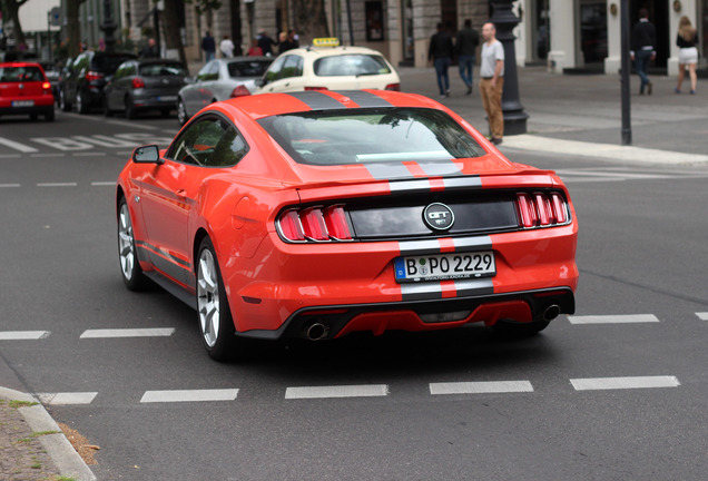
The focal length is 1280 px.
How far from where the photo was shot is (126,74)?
105ft

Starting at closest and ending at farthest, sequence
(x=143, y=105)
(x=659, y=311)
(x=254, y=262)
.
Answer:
(x=254, y=262)
(x=659, y=311)
(x=143, y=105)

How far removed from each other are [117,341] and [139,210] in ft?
4.50

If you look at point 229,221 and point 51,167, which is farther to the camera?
point 51,167

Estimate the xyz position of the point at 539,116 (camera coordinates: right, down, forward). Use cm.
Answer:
(367, -246, 2544)

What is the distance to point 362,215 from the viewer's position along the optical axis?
6.05 metres

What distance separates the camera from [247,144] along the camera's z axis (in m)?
6.92

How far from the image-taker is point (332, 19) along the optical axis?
6006 cm

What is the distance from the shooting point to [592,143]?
1998cm

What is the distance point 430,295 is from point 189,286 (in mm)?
1811

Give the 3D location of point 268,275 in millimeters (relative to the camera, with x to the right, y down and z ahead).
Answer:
(-404, 166, 6090)

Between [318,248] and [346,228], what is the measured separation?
0.17 metres

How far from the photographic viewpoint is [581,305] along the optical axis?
8.10 meters

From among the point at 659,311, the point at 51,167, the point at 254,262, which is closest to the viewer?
the point at 254,262

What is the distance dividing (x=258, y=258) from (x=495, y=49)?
15089 mm

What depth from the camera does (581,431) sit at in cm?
532

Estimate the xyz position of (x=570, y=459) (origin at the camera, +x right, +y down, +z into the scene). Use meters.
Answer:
(0.83, 0.84, 4.93)

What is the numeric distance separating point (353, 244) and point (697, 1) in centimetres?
2977

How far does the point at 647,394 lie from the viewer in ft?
19.4

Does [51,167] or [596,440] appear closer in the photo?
[596,440]

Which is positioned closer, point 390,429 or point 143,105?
point 390,429

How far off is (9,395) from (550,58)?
35495mm

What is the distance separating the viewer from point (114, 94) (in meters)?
32.2
